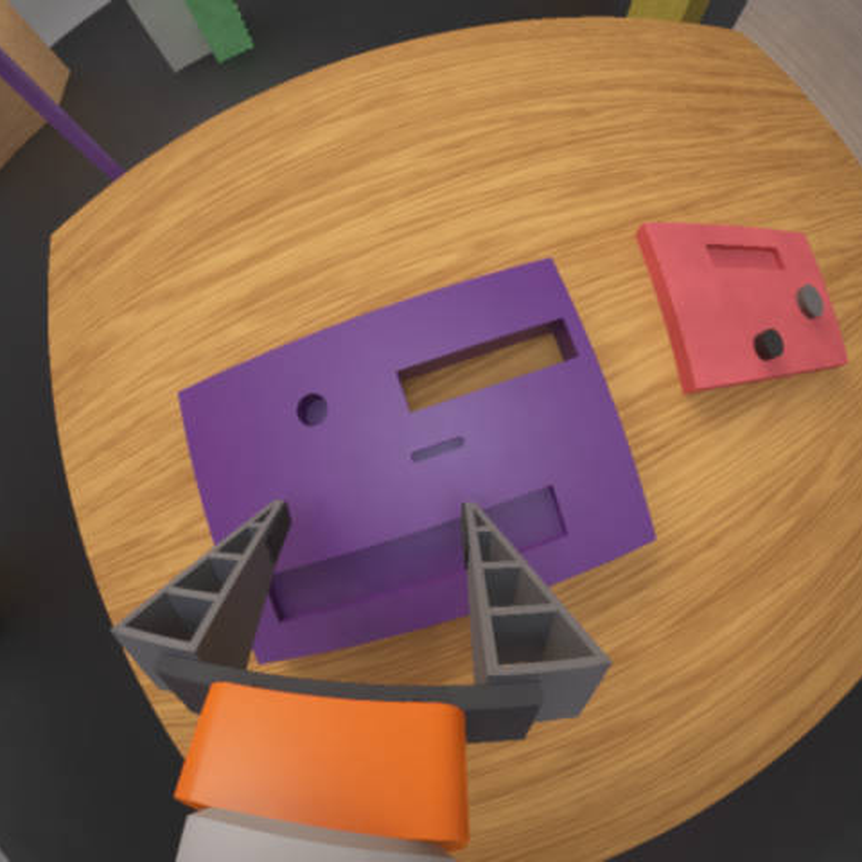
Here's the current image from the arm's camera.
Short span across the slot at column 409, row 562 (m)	0.02
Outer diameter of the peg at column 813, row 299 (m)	0.02
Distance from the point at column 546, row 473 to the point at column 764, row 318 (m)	0.16
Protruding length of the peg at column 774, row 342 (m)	0.01
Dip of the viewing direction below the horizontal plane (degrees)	84
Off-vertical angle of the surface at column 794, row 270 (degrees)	90
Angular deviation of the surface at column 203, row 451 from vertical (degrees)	90
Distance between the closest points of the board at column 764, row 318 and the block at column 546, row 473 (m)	0.05
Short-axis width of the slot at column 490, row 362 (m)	0.02
